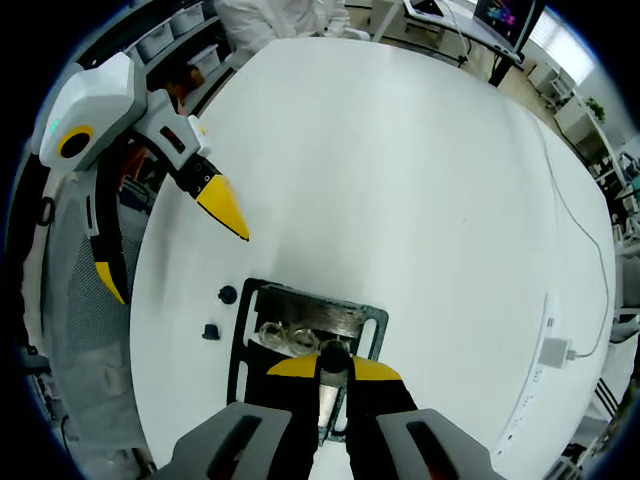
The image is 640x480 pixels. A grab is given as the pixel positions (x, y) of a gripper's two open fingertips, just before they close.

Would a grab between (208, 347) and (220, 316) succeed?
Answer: Yes

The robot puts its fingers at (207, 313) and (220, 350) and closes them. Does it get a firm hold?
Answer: Yes

